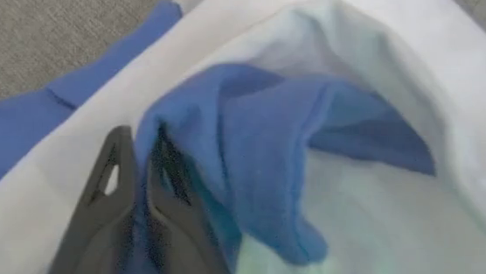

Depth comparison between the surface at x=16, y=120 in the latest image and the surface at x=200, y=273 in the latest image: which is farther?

the surface at x=16, y=120 in the latest image

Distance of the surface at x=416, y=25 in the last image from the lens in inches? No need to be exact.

approximately 6 inches

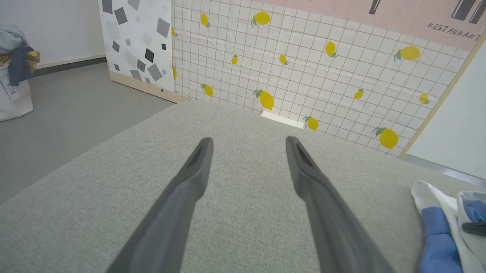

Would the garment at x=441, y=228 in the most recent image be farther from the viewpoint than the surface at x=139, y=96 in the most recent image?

no

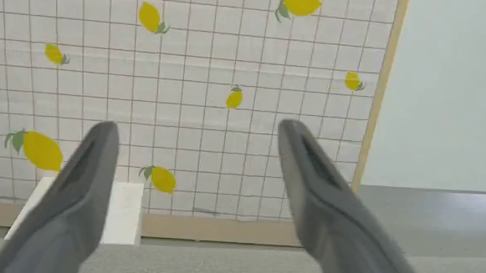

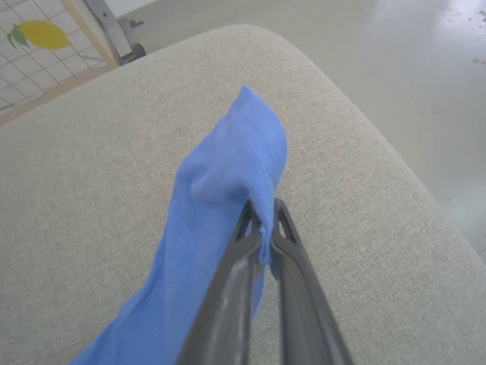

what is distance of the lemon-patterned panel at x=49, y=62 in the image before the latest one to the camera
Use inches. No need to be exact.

approximately 30 inches

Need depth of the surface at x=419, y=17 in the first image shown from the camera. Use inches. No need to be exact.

approximately 6 inches

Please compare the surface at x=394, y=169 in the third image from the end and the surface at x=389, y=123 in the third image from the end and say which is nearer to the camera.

the surface at x=394, y=169 in the third image from the end

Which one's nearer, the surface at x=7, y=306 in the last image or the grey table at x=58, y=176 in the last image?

the surface at x=7, y=306 in the last image

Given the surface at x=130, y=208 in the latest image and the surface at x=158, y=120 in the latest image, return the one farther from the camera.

the surface at x=158, y=120 in the latest image

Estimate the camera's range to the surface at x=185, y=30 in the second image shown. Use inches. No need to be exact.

approximately 38 inches

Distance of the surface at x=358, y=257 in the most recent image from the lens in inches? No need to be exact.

approximately 7 inches

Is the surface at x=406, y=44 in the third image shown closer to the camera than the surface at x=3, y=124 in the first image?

no

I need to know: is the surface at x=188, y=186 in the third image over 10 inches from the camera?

yes

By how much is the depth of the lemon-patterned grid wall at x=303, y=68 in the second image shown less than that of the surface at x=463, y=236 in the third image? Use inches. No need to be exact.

14 inches

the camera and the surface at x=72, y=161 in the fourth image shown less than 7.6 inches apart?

no

